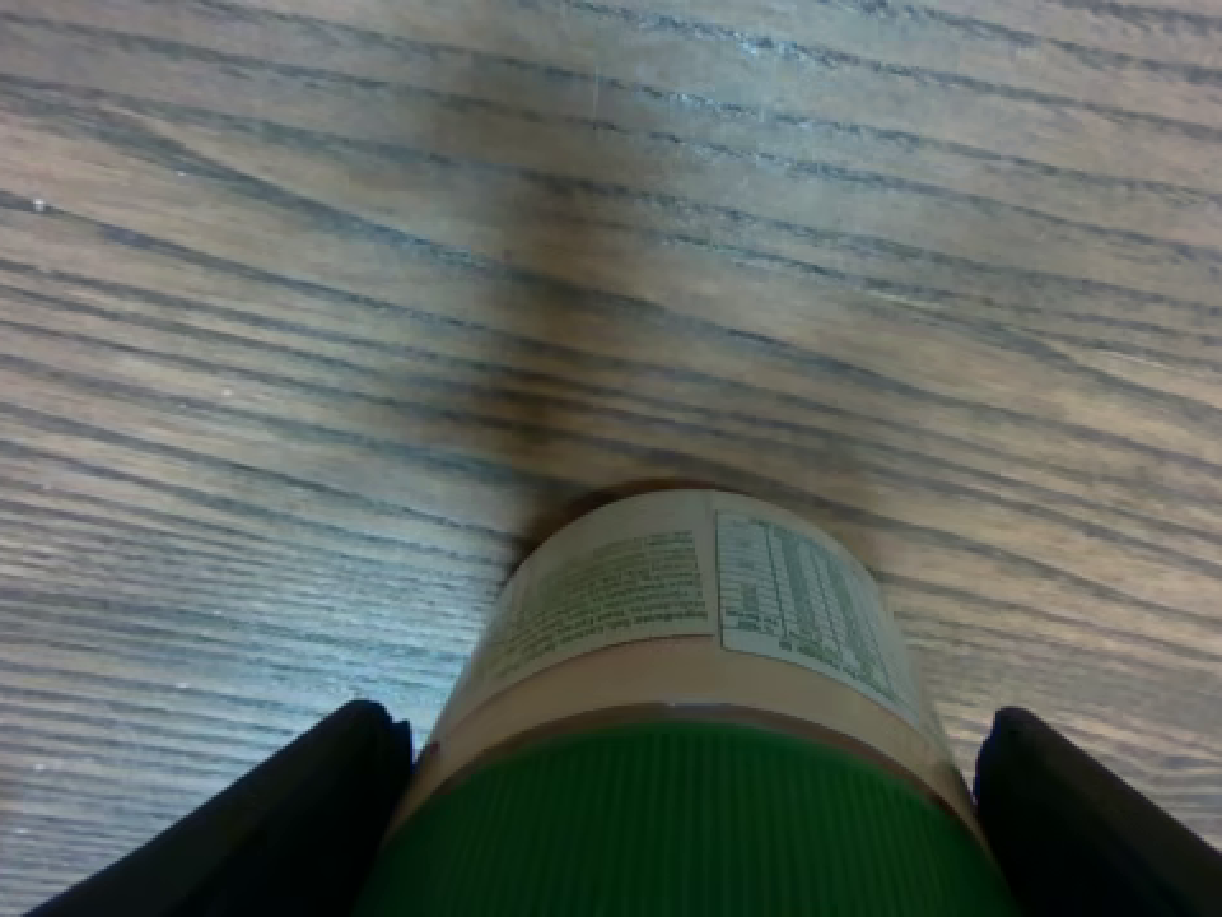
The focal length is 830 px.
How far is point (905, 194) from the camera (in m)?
0.12
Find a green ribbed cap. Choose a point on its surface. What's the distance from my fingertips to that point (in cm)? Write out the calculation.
Where the fingertips would meet: pixel (669, 753), depth: about 9.5 cm
Green ribbed cap: pixel (655, 816), depth: about 6.4 cm
Ahead = object depth - fingertip depth = 6.4 - 9.5 = -3.1 cm
Right of the fingertips: about -0.1 cm
Down from the fingertips: about -0.6 cm
Straight-line distance = sqrt(ahead^2 + right^2 + down^2) = sqrt((-3.1)^2 + (-0.1)^2 + (-0.6)^2) = 3.2 cm
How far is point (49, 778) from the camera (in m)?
0.14
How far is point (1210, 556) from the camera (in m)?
0.15
